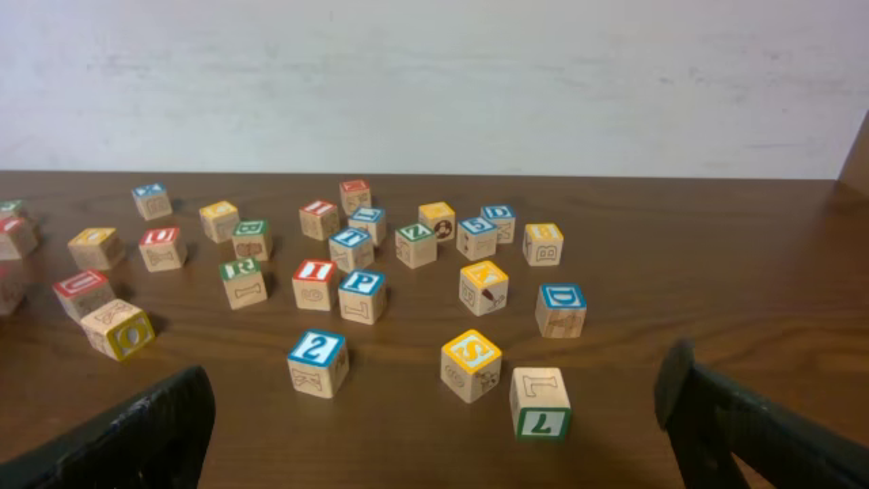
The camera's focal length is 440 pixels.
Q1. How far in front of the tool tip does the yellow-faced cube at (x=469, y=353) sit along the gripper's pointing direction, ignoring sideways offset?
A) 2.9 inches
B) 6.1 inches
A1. B

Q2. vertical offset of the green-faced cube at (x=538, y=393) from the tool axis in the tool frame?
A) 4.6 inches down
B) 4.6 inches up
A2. A

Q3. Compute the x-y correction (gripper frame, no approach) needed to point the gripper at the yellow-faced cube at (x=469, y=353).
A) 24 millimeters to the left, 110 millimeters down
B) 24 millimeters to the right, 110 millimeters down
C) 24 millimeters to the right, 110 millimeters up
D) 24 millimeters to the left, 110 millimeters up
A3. B

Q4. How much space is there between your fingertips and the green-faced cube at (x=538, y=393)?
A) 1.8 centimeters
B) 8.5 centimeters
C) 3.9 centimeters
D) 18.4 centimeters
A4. D

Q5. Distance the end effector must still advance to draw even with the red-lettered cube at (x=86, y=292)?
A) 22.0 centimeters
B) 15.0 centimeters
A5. A

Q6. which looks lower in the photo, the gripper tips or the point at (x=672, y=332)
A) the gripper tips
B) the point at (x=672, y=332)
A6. A

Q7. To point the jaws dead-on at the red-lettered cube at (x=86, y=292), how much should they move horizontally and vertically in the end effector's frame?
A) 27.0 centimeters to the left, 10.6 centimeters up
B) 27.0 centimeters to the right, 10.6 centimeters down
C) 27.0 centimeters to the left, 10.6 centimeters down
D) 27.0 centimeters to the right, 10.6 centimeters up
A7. C

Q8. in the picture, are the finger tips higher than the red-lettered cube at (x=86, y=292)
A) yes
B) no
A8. B

